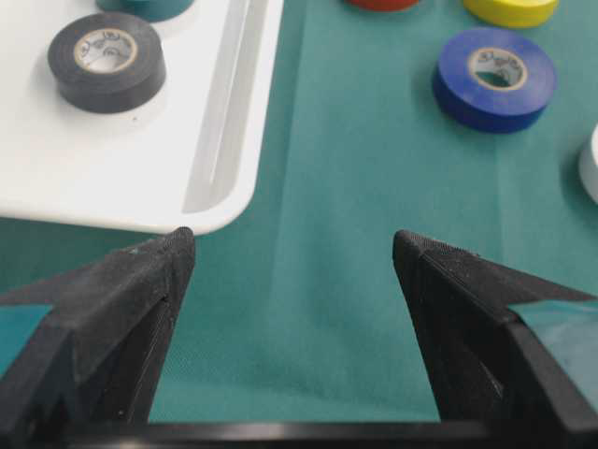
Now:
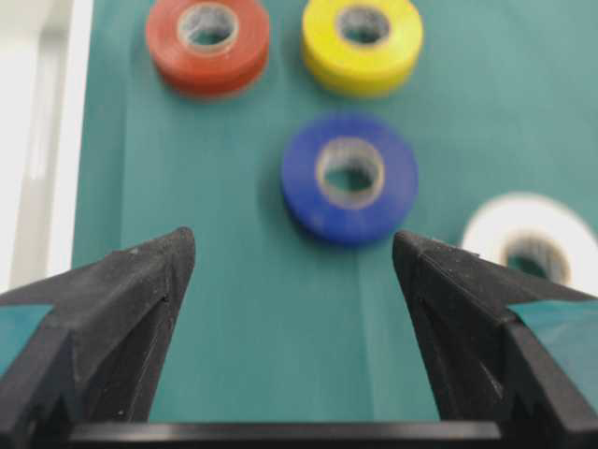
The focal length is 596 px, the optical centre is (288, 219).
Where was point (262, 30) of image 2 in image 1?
out of view
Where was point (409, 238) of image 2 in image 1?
on the gripper
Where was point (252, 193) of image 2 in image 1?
[407, 82]
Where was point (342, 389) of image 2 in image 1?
[476, 234]
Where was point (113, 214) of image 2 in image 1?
[290, 81]
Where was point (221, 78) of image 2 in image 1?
out of view
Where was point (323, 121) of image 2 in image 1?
[476, 32]
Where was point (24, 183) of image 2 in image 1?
[221, 48]
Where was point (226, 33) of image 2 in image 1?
out of view
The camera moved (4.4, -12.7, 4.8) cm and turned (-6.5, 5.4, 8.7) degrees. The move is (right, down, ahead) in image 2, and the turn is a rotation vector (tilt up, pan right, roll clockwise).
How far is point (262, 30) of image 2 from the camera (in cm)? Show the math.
Match in image 1: out of view, so can't triangulate
Depth: about 36.0 cm
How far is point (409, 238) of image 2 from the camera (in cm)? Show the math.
Match in image 1: it moves with the camera, so can't triangulate
Depth: about 14.9 cm
